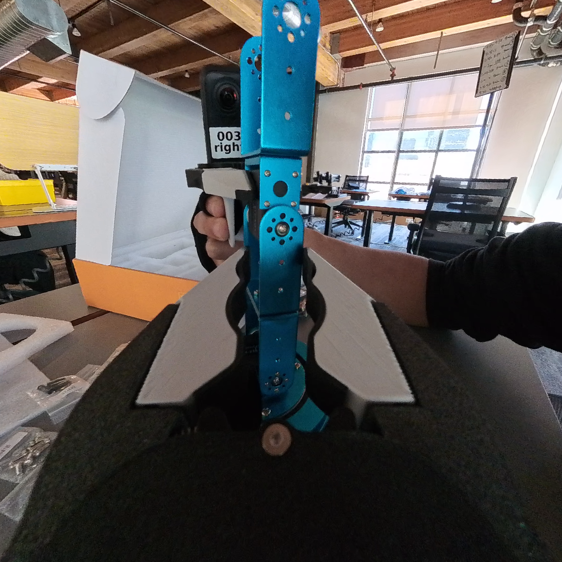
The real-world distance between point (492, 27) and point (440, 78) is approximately 86cm.
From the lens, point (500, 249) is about 30cm away.
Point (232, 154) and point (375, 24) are 586cm apart.
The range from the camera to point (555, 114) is 415cm.
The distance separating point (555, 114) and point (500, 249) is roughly 636cm.
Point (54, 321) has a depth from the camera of 36cm.
